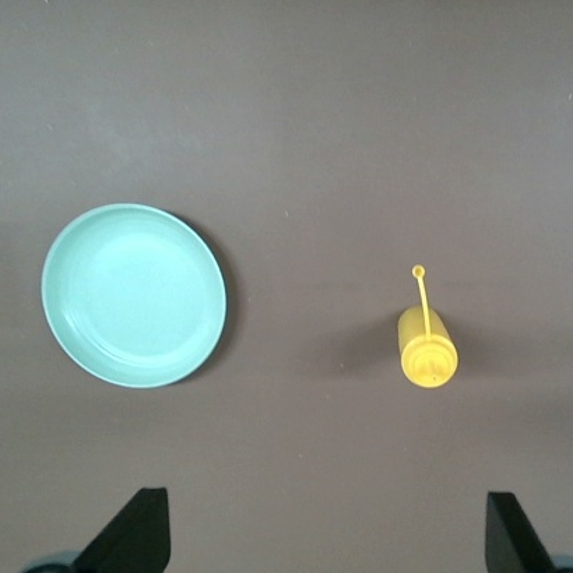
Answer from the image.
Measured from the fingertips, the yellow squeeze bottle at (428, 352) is 29.0 centimeters away.
